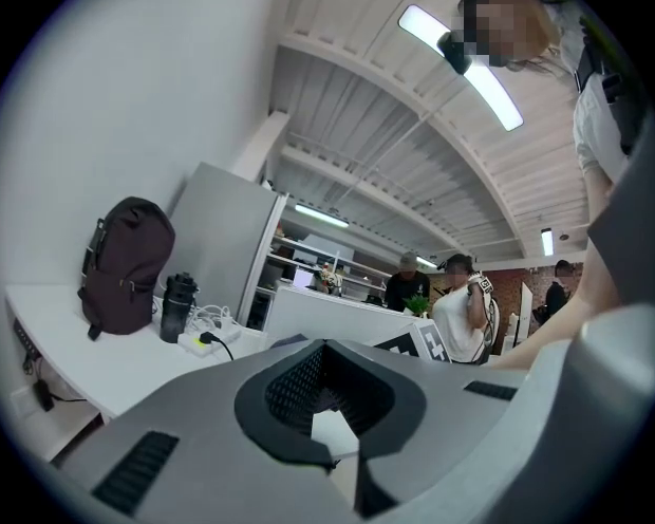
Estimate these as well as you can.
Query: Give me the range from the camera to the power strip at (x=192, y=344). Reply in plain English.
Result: I'd say 0.33 m.
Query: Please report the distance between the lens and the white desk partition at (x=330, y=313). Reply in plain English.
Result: Close to 0.30 m.
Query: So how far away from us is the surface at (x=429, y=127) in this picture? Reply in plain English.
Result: 1.25 m, roughly.
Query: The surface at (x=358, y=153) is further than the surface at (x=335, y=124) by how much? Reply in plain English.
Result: The surface at (x=358, y=153) is farther by 0.39 m.
